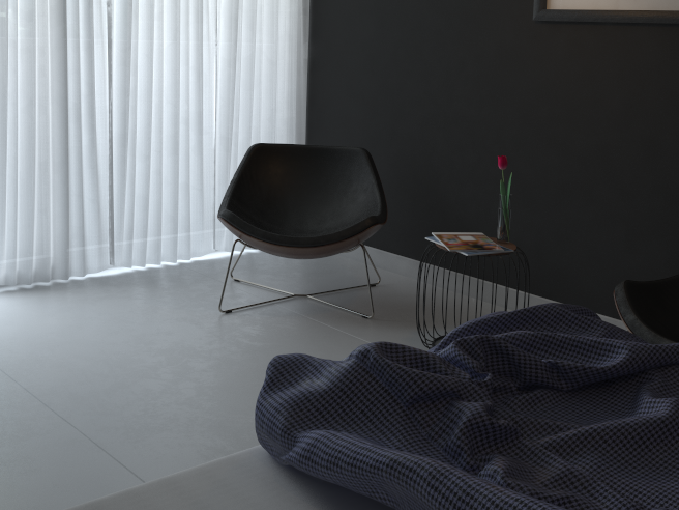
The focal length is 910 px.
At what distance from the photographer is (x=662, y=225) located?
11.9 feet

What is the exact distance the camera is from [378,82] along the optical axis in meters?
4.80

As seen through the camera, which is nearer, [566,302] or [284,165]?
[566,302]

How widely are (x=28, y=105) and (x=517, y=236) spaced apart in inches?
92.0

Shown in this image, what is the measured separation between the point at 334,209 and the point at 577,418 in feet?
9.11

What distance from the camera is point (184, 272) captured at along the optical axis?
15.6 feet

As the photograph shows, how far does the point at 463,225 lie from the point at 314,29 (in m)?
1.52

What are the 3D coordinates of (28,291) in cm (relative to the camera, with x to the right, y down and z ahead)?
(-145, 17, 435)

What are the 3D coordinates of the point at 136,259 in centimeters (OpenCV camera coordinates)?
(-105, 2, 479)

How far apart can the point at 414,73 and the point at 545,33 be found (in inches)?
32.9

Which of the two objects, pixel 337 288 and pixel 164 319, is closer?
pixel 164 319

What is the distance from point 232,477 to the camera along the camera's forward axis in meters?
1.73

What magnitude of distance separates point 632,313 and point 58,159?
2.78 meters

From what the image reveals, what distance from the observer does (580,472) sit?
5.14 feet

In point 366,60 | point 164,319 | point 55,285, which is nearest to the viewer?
point 164,319

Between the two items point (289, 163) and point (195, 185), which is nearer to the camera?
point (289, 163)

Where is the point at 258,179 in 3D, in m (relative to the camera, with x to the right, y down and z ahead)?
(-0.40, -0.37, 4.51)

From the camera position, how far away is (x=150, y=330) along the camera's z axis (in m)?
3.87

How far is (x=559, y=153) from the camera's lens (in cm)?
398

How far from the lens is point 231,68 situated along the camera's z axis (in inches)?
191

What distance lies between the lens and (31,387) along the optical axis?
10.7 ft

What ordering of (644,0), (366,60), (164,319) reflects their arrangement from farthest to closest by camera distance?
1. (366,60)
2. (164,319)
3. (644,0)

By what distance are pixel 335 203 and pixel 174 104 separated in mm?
1002
